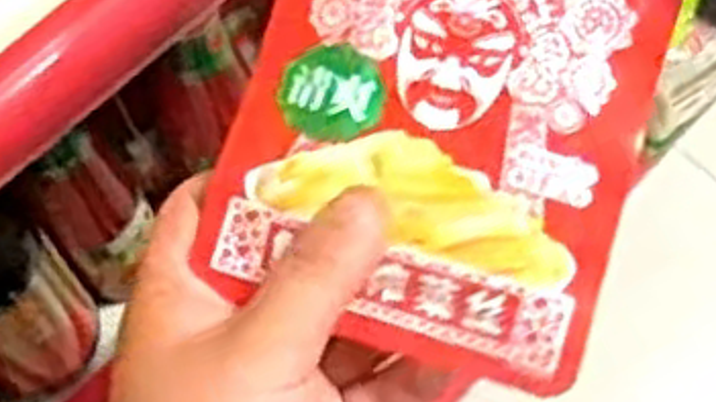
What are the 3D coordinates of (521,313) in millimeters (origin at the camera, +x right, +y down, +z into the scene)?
(44, 30, 350)

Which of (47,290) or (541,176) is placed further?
(47,290)

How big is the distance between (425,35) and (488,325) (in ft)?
0.272

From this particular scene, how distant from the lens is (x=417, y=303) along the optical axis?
358mm

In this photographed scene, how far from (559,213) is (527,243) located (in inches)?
0.50

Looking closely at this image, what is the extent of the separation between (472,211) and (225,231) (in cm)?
7.1

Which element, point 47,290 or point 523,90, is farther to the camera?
point 47,290

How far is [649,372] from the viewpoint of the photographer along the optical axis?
4.983 ft

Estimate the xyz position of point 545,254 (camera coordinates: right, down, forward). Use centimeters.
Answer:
(5.1, 1.4, 35.1)

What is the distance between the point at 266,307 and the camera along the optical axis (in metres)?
0.334

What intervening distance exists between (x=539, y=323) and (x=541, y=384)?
0.017 metres

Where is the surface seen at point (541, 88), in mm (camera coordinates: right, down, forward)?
(51, -31, 357)

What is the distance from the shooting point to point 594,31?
0.359 metres

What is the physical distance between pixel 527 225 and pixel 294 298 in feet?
0.218

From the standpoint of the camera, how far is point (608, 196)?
0.355m

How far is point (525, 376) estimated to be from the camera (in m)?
0.351

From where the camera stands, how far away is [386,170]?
1.189ft

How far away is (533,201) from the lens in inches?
13.89

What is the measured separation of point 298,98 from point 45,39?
13.6cm

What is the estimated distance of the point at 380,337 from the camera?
35.9 centimetres
